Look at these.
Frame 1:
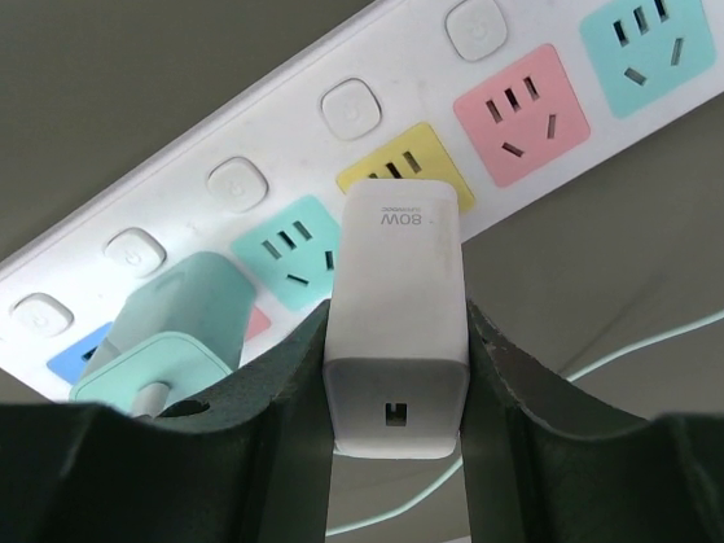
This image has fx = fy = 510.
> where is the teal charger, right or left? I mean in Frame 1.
Left
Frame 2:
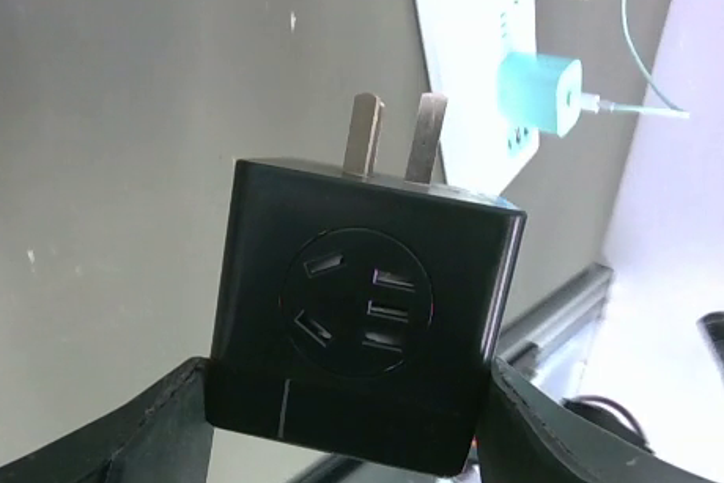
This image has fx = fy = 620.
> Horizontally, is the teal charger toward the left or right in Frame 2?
Right
